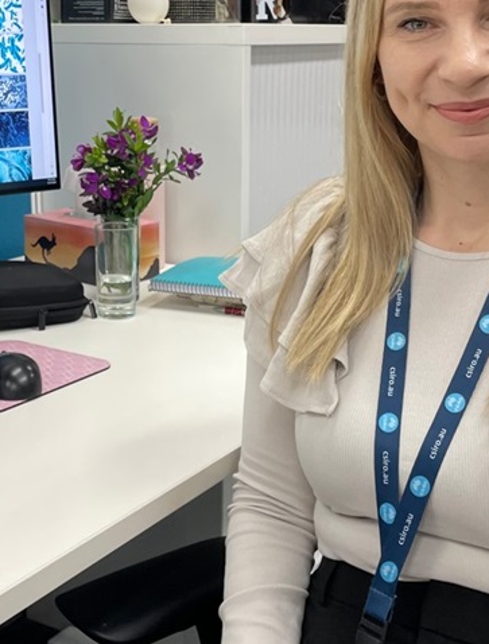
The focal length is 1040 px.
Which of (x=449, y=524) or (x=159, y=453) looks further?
(x=159, y=453)

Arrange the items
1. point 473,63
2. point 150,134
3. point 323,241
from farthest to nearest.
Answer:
1. point 150,134
2. point 323,241
3. point 473,63

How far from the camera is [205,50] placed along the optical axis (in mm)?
1851

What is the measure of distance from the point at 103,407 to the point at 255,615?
34 cm

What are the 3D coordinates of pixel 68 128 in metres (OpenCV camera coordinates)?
(-0.36, -0.39, 2.06)

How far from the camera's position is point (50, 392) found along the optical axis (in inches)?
53.9

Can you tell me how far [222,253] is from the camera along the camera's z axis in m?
1.92

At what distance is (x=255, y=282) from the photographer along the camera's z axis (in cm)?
116

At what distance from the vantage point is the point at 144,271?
188 cm

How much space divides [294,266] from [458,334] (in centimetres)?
19

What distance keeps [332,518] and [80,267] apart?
0.88 m

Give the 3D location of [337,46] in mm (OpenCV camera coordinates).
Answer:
(195, -574, 2139)

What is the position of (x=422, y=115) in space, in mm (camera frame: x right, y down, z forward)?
(176, -205, 1025)

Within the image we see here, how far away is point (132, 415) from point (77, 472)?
165 mm

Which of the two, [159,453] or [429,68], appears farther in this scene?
[159,453]

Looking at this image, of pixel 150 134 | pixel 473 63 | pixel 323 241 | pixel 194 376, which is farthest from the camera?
pixel 150 134

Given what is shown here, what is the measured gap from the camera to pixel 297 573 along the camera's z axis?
1.16 meters

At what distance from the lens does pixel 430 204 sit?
43.7 inches

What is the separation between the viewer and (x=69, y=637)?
2106 mm

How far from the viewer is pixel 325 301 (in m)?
1.09

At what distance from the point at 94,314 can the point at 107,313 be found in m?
0.03

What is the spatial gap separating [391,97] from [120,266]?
753 mm

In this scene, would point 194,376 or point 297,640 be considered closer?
point 297,640
